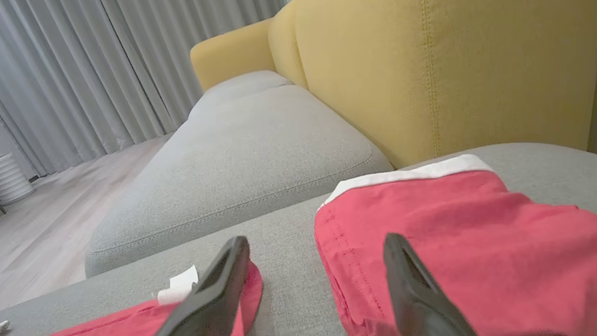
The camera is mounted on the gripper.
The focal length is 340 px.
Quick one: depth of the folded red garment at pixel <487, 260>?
6.4 in

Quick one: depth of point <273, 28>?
85.4 in

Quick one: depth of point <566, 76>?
19.4 in

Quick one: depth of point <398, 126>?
23.4 in

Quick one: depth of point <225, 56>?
104.2 in

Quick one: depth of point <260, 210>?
20.6 in

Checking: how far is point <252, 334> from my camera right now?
7.8 in

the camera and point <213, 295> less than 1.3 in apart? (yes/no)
no

